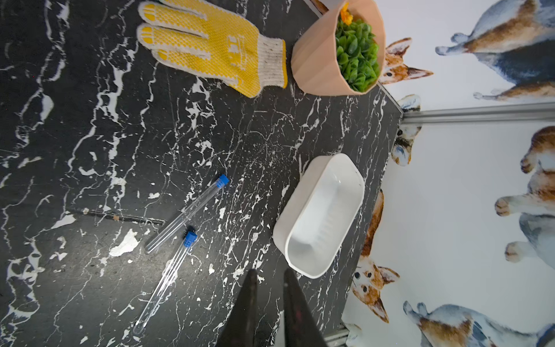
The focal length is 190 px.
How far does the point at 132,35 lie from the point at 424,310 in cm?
86.8

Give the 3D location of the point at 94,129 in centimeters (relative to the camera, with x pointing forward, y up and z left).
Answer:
(23.4, 5.2, 23.1)

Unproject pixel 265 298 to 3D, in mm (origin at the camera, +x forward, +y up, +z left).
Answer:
(445, -265, 28)

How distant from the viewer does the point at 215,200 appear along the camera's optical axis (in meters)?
0.341

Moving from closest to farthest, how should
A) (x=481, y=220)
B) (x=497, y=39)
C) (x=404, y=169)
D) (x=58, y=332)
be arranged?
1. (x=58, y=332)
2. (x=497, y=39)
3. (x=481, y=220)
4. (x=404, y=169)

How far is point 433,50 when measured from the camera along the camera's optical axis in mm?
450

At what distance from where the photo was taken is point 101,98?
0.767ft

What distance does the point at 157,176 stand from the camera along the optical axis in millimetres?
283

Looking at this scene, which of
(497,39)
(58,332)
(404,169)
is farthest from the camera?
(404,169)

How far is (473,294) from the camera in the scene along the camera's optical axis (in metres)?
0.516

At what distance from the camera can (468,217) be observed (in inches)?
21.98

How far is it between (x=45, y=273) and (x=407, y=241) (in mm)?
819

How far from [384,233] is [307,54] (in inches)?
24.53

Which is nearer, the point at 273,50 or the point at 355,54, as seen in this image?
the point at 355,54

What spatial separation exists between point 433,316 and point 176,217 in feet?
2.323

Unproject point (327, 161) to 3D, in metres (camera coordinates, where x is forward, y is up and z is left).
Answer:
(0.402, 0.023, -0.100)

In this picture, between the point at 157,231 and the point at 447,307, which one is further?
the point at 447,307

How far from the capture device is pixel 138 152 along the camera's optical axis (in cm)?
26.5

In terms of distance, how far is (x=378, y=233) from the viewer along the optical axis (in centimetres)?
70.9

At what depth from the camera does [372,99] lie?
55.4 cm

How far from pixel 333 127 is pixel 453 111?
0.429 meters

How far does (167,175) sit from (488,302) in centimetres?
76.8

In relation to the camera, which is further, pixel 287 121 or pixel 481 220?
pixel 481 220
